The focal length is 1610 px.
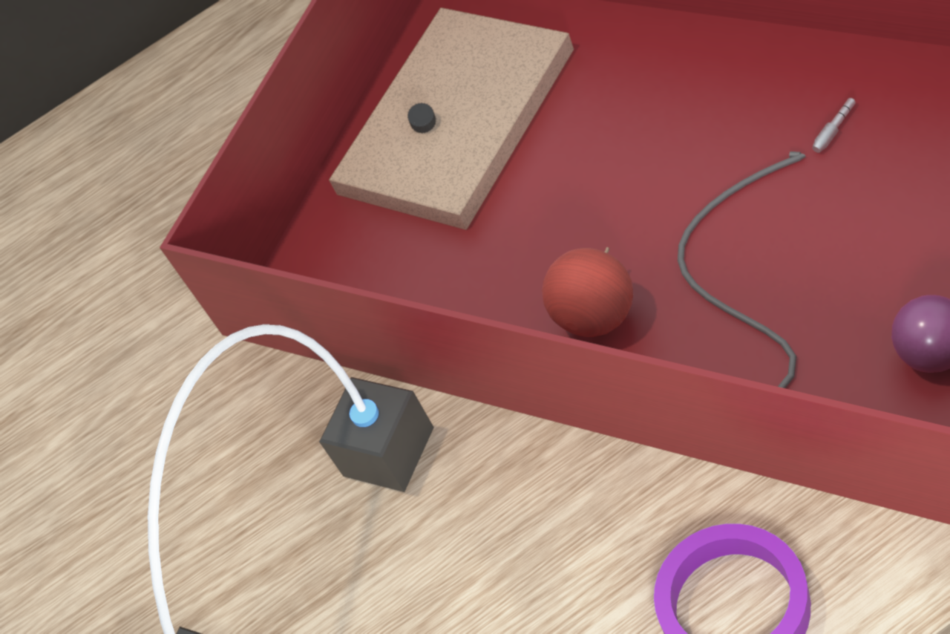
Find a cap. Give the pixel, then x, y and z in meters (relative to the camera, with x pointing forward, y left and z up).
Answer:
(421, 117), at (1.310, 0.043, 0.162)

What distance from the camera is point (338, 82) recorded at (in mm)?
1353

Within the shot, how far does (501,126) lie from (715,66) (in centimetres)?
18.1

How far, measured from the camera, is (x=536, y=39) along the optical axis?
4.410 feet

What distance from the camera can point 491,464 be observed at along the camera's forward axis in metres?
1.15

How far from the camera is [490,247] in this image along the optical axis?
49.63 inches

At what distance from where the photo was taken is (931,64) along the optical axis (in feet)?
4.08

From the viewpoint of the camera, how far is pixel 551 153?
1298 mm

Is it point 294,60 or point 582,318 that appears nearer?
point 582,318

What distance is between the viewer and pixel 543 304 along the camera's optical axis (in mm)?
1216

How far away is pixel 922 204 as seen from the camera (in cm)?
117.5

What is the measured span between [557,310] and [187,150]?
0.43 m

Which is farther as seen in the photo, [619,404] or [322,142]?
[322,142]

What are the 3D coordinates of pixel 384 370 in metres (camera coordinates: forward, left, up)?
(1.211, 0.068, -0.041)

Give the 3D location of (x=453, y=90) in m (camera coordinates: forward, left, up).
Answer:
(1.337, 0.018, 0.188)

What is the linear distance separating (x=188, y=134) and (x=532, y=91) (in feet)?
1.06

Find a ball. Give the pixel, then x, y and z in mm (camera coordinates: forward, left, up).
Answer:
[923, 333], at (1060, -296, -11)

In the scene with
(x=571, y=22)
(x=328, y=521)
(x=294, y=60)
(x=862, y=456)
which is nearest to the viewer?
(x=862, y=456)

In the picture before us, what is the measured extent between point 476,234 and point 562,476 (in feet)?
0.77
